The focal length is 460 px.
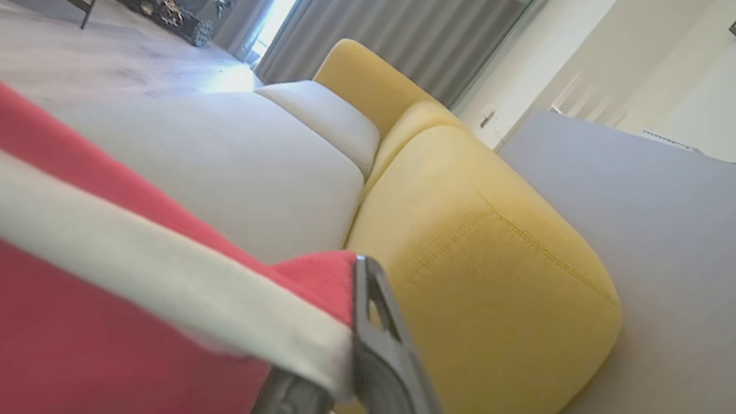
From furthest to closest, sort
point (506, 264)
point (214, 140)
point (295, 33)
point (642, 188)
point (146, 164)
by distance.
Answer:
point (295, 33) > point (214, 140) > point (642, 188) > point (146, 164) > point (506, 264)

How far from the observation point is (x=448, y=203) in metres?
0.650

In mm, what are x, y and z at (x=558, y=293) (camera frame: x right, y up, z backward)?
(235, -109, -578)

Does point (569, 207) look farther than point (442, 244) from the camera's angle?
Yes

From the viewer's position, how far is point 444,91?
3.748 m

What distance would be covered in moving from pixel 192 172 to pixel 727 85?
1.425m

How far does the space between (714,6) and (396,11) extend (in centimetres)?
232.2

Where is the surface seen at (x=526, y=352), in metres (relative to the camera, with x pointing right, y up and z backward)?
(0.203, -0.187, -0.590)

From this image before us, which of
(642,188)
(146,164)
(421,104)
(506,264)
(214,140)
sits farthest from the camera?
(421,104)

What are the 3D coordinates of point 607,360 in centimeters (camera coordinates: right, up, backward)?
(33.1, -21.2, -63.8)

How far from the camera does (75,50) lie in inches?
73.73

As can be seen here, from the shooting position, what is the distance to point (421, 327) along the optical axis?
0.597 meters

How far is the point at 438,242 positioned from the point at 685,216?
402mm

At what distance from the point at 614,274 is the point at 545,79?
1.299 meters

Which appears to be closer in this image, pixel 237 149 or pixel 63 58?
pixel 237 149

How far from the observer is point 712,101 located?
1.329 meters

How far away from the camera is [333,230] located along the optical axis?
105.6 cm

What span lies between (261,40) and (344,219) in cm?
303.2

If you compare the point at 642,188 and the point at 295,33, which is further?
the point at 295,33

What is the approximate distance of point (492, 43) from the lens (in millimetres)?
3641

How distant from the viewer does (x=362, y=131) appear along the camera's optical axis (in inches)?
93.11

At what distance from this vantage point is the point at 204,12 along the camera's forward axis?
10.671 feet

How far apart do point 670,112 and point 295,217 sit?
49.45 inches
